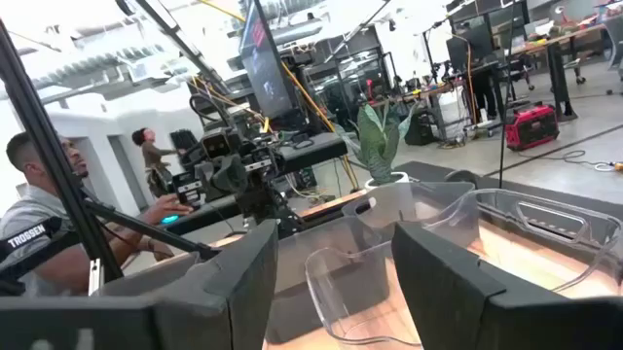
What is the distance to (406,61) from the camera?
16.357 feet

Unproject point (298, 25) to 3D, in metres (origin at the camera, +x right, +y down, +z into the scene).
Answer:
(-0.151, -2.253, 4.710)

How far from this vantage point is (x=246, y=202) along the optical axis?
0.693 meters

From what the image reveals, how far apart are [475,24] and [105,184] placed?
17.868 feet

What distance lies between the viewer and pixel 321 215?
0.794 m

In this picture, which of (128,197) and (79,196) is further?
(128,197)

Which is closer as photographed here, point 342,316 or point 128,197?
point 342,316

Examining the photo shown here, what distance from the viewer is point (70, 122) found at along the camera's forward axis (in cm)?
431.6

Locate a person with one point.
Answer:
(39, 219)

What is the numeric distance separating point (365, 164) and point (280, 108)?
2.022 ft

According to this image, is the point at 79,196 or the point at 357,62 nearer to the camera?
the point at 79,196

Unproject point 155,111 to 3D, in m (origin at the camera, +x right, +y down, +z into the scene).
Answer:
(-2.237, -0.950, 4.598)

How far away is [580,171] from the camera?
2.549m

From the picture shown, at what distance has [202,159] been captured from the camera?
570 mm

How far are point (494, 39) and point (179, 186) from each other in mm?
4651

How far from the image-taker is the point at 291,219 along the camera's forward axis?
731 mm

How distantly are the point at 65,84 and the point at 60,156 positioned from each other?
4739 millimetres

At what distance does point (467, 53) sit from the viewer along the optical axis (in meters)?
4.111
